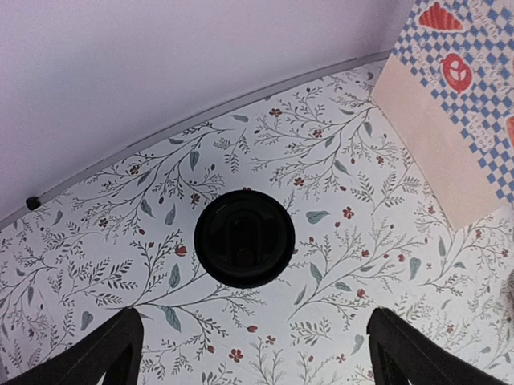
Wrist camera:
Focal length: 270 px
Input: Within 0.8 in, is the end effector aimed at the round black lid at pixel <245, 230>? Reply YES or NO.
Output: NO
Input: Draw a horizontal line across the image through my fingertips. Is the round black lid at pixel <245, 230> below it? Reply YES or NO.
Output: NO
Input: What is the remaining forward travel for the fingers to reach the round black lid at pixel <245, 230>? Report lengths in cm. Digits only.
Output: 12.8
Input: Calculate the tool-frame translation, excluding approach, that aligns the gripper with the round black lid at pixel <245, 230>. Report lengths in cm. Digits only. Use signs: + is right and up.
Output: (-0.9, -4.3)
